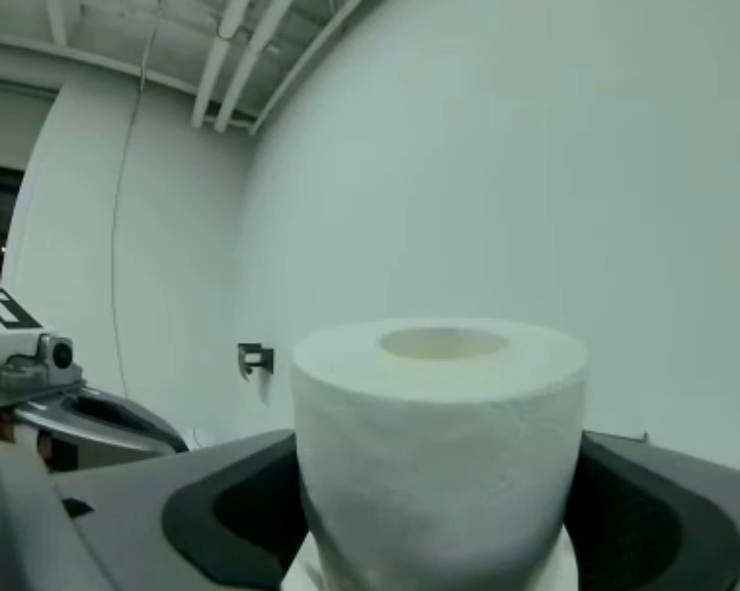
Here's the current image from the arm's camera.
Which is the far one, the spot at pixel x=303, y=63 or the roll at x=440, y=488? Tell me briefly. That's the spot at pixel x=303, y=63.
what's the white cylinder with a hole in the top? it's a roll of paper, and it looks like toilet paper.
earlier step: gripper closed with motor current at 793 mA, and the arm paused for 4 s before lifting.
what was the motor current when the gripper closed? it was 793 mA.
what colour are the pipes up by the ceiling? they're white.
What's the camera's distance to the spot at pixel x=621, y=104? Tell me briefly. The depth is 9.7 inches.
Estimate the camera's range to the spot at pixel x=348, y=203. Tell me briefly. It's about 30.3 inches away.
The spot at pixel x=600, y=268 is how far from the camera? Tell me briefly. Somewhere near 10.8 inches.
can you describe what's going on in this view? a gripper is holding a white paper roll upright between its two grey and black fingers. behind it are plain pale walls, with a small dark fixture on the wall and pipes along the ceiling. part of another robot arm or gripper shows at the left edge.
